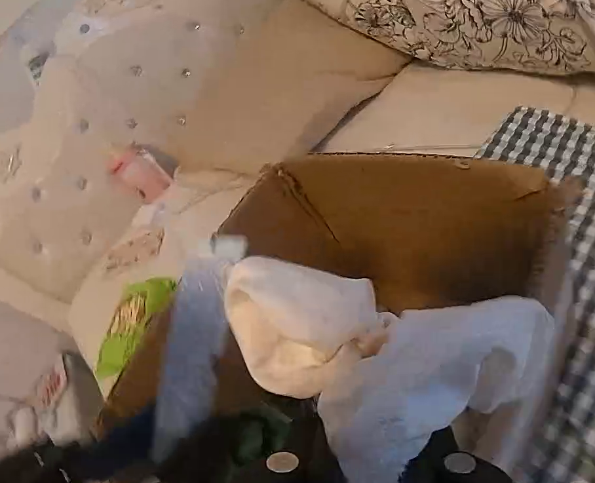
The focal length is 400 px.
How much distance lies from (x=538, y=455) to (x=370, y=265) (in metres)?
0.208

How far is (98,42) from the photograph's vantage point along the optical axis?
2.570 ft

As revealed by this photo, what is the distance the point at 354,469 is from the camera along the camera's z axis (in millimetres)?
75

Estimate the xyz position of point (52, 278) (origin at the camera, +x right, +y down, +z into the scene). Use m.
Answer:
(-0.567, 0.067, 0.802)

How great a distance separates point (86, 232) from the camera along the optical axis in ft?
2.710

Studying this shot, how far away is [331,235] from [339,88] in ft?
1.125

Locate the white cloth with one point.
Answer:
(399,358)

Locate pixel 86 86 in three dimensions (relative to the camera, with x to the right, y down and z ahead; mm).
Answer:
(-493, -355, 787)

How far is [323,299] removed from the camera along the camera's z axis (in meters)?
0.109

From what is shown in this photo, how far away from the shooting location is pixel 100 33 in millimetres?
781

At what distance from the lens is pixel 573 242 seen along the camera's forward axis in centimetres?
27.7

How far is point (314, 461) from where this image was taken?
0.077m

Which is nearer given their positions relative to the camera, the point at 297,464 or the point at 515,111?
the point at 297,464

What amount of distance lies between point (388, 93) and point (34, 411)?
1136mm

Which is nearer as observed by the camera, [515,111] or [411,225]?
[411,225]

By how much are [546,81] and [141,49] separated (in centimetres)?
83.4

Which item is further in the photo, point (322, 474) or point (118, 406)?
point (118, 406)

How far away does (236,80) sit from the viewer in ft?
2.396
